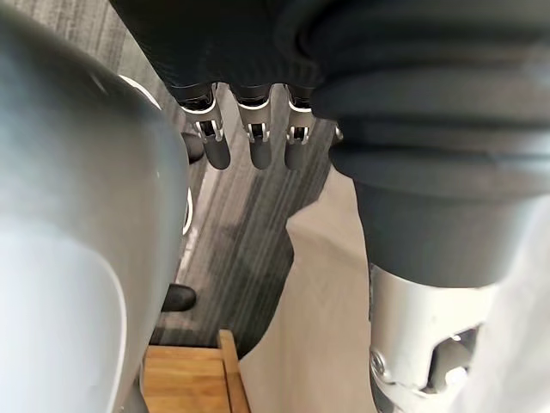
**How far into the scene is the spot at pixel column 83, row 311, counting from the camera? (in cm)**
9.8cm

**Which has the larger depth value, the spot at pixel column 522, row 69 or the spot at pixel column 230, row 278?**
the spot at pixel column 230, row 278

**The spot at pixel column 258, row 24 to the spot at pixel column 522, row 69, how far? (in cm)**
5.4cm

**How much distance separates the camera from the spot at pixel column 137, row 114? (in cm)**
13.1cm

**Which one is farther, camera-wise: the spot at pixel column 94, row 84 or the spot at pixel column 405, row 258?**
the spot at pixel column 94, row 84

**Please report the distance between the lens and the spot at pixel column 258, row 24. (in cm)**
6.2cm

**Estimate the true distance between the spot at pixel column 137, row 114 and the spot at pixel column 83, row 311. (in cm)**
9.3cm

